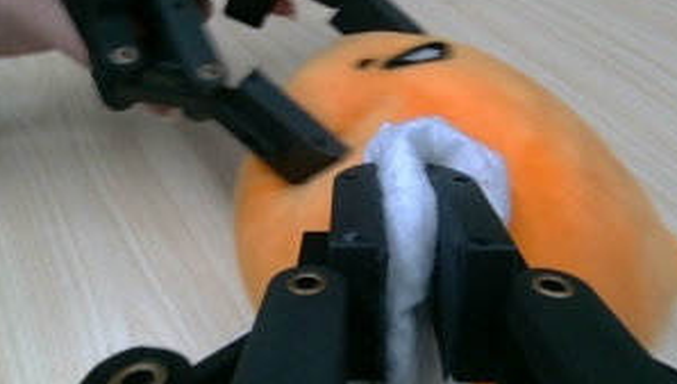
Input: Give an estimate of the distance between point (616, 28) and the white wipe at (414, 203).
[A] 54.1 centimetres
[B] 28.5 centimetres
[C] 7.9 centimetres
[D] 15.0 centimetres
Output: B
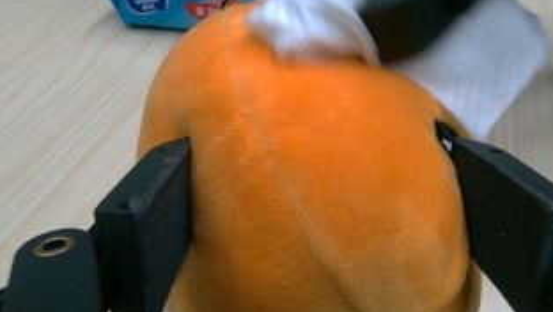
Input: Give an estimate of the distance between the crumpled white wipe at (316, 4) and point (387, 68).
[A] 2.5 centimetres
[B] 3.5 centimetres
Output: A
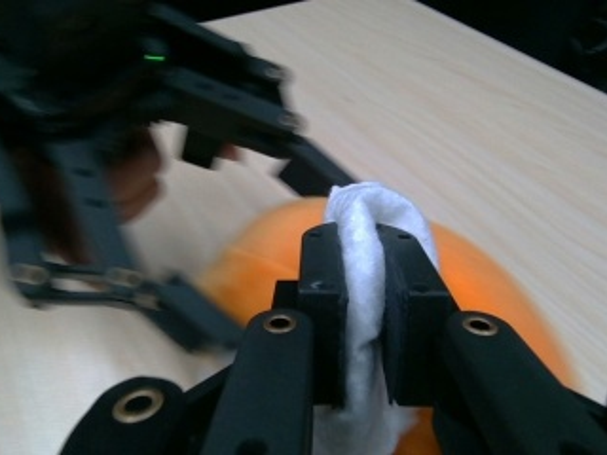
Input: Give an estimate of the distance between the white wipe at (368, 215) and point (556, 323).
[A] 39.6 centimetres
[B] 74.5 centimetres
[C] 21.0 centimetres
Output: C
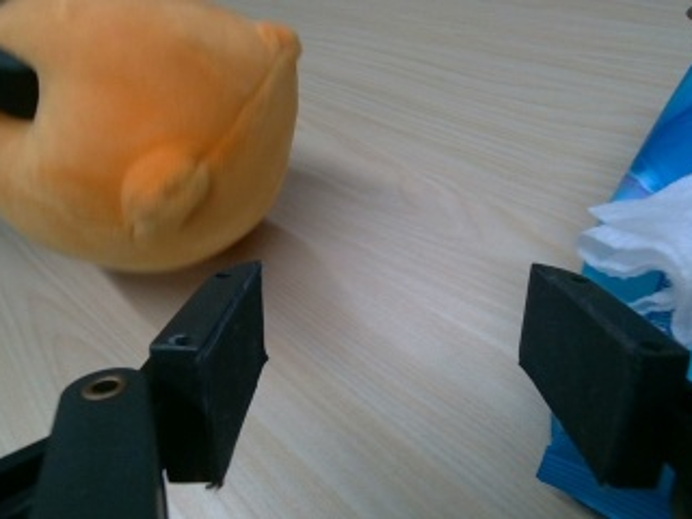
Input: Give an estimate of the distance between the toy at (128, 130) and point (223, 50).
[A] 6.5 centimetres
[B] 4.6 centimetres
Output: B
